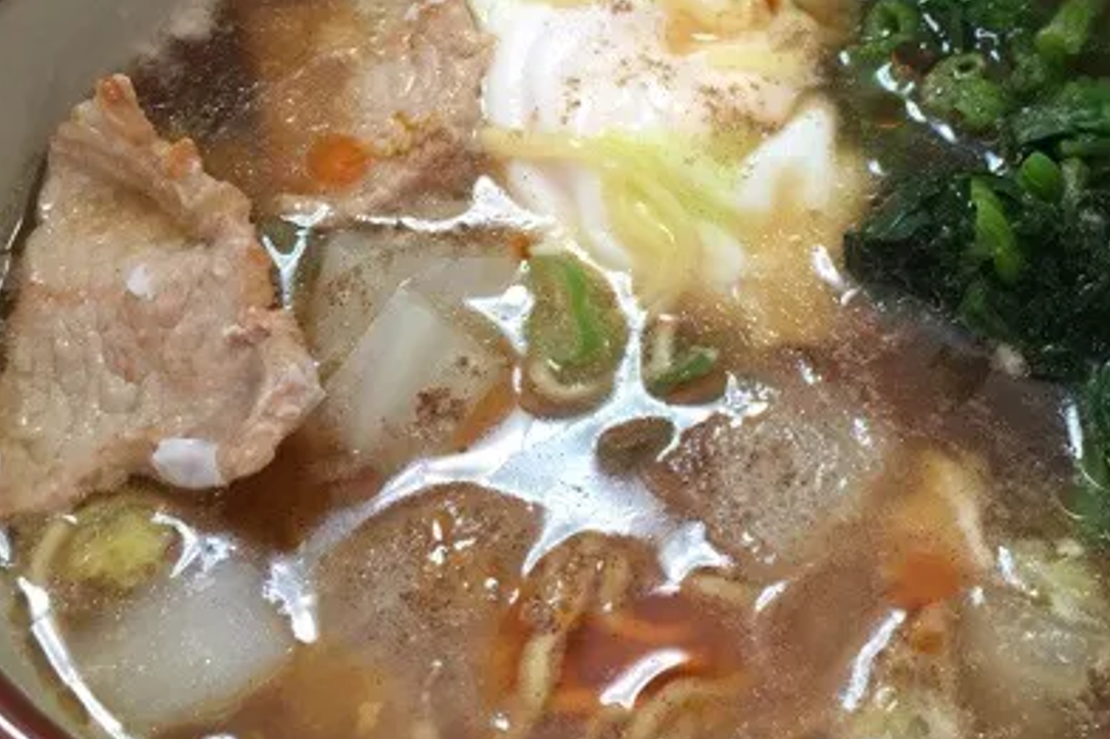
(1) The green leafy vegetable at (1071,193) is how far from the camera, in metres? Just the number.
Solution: 0.333
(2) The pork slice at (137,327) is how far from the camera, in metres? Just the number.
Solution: 0.325
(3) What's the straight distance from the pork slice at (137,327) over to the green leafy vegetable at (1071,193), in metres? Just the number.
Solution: 0.120
